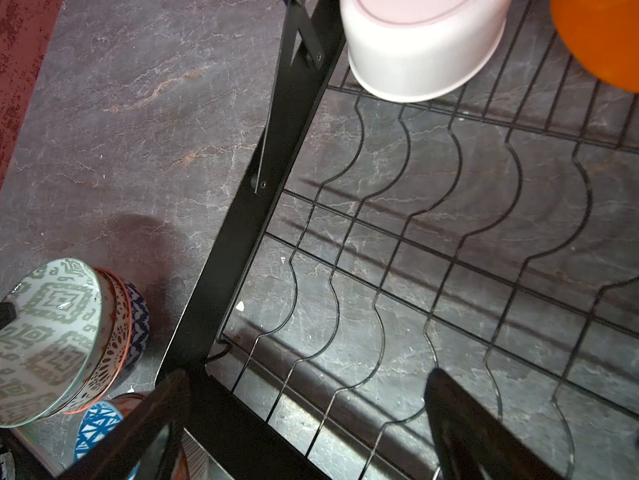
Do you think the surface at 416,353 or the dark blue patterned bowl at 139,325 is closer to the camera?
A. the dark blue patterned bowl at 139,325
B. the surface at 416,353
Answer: B. the surface at 416,353
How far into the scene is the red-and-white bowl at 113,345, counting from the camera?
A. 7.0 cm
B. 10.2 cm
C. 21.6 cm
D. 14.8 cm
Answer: C. 21.6 cm
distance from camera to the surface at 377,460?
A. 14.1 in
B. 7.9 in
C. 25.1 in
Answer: B. 7.9 in
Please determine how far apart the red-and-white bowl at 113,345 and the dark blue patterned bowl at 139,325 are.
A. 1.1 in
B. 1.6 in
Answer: A. 1.1 in
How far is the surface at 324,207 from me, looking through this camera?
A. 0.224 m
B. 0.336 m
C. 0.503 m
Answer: A. 0.224 m
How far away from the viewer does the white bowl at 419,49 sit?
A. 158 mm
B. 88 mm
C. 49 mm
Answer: A. 158 mm
